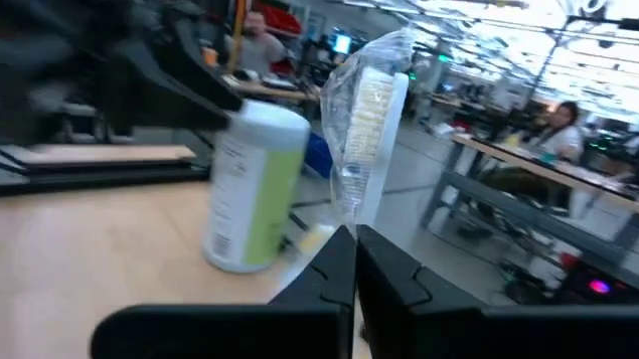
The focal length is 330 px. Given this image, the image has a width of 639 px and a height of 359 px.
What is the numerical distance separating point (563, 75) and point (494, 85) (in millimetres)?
845

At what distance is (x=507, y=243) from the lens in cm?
282.0

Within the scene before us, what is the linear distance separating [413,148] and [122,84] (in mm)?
5178

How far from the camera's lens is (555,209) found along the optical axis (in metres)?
2.253

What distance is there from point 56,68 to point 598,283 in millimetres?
2343

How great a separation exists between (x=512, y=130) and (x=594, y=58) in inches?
92.41

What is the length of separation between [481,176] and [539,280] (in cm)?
94.5

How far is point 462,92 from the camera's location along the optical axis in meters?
4.907

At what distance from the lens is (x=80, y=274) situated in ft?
1.196

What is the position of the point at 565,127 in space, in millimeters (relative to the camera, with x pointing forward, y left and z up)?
(2396, -1834, 391)

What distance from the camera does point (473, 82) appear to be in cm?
480.3

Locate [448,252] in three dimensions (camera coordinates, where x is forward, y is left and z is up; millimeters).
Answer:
(2422, -967, -552)

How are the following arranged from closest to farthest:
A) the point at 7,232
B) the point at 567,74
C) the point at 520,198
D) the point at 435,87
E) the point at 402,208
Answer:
the point at 7,232 → the point at 520,198 → the point at 402,208 → the point at 567,74 → the point at 435,87

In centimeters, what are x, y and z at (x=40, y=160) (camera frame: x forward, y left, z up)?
(52.0, 44.9, 3.1)

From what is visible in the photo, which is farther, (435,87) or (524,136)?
(435,87)

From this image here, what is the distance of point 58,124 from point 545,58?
518.9 centimetres

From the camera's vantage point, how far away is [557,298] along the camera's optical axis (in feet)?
6.101

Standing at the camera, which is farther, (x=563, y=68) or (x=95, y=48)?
(x=563, y=68)

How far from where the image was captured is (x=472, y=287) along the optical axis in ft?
6.808

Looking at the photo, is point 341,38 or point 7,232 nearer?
point 7,232

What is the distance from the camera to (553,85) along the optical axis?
13.160 feet

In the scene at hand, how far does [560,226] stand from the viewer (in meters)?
2.010

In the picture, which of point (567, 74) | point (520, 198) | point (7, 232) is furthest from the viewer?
point (567, 74)
